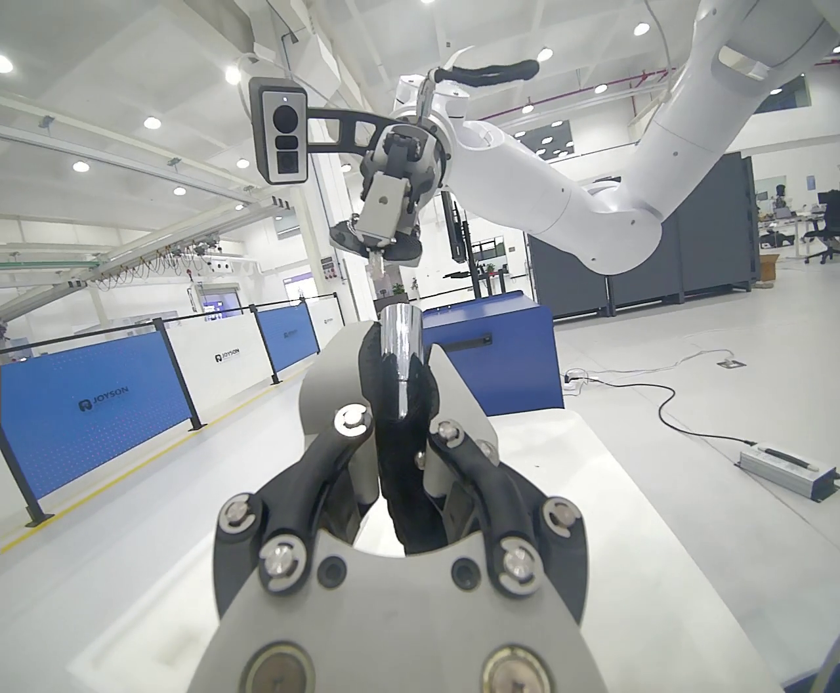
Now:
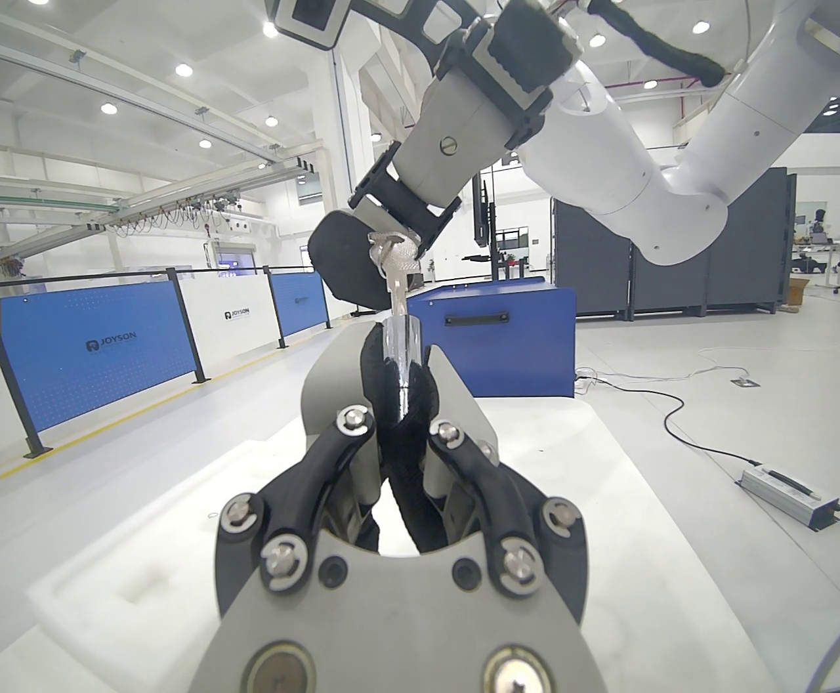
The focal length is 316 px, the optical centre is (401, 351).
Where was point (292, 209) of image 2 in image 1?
[271, 244]
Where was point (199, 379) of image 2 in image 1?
[195, 426]
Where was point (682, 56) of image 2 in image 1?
moved
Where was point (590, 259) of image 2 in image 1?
[565, 261]
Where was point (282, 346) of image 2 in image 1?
[276, 382]
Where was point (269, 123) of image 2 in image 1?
[241, 165]
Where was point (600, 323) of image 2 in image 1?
[584, 322]
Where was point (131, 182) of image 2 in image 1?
[109, 235]
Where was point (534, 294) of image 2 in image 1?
[513, 314]
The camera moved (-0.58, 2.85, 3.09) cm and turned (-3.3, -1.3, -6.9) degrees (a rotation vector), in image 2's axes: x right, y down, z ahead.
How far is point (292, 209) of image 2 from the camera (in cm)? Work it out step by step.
Match in image 1: (271, 244)
Lens distortion: small
Without the rotation = (271, 244) rotated by (3.3, 1.3, 6.9) degrees = (291, 210)
Disparity in x = 291 - 292 = -1 px, too small to triangulate
Depth by eye: about 636.8 cm
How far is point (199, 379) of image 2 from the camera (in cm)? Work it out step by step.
Match in image 1: (195, 426)
Lens distortion: small
Without the rotation = (195, 426) rotated by (3.3, 1.3, 6.9) degrees = (201, 382)
Disparity in y = 382 - 379 = 3 px, too small to triangulate
Depth by eye: about 330.2 cm
